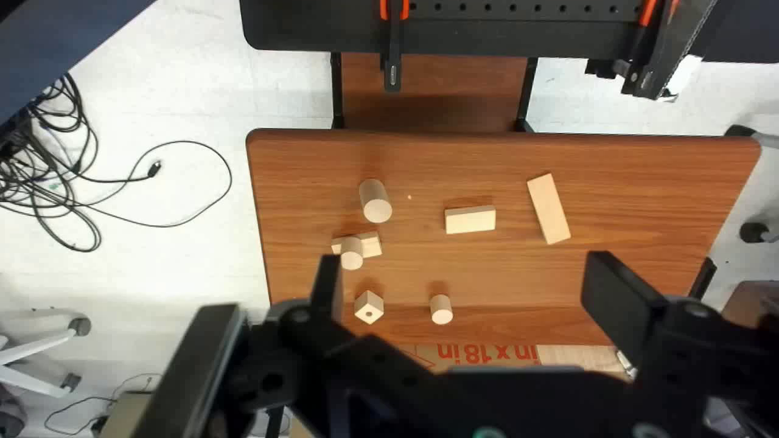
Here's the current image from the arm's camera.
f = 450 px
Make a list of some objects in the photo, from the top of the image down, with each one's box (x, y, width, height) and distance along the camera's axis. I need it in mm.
black orange clamp: [380, 0, 29, 92]; 472 mm
black orange clamp: [585, 0, 94, 96]; 452 mm
black cable: [0, 74, 232, 178]; 1320 mm
rectangular wooden block: [527, 173, 44, 72]; 538 mm
wooden cylinder: [359, 179, 34, 44]; 498 mm
rectangular wooden block: [445, 205, 51, 29]; 552 mm
rectangular wooden block: [331, 232, 51, 26]; 570 mm
wooden cube: [354, 290, 30, 34]; 626 mm
wooden cylinder: [430, 294, 23, 31]; 624 mm
rectangular wooden block: [536, 345, 89, 29]; 695 mm

